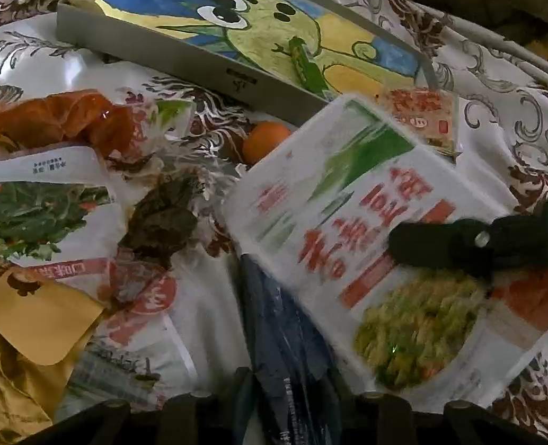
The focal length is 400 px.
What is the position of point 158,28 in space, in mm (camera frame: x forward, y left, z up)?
(325, 106, 183)

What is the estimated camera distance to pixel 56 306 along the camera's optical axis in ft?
0.346

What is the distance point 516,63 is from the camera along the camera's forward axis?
0.530 metres

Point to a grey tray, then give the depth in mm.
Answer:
(156, 52), 274 mm

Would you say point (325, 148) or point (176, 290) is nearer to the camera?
point (176, 290)

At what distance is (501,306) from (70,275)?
0.531ft

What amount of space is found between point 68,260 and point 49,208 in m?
0.032

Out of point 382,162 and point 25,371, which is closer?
point 25,371

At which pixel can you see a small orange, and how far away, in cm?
(265, 139), 25.0 cm

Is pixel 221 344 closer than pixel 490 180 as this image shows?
Yes

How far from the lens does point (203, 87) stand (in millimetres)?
293

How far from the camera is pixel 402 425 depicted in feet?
0.251

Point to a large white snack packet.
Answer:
(336, 216)

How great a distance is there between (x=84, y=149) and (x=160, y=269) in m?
0.080

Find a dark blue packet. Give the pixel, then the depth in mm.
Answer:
[283, 338], 159 mm

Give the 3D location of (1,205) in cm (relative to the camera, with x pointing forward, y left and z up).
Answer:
(14.5, 12.0, 1.2)

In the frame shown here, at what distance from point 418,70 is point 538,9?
31.6 centimetres

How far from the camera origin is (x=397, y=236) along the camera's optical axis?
154 millimetres

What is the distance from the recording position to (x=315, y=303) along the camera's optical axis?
166mm

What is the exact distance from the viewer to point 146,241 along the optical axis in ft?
0.526

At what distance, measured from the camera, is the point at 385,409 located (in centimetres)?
8.6
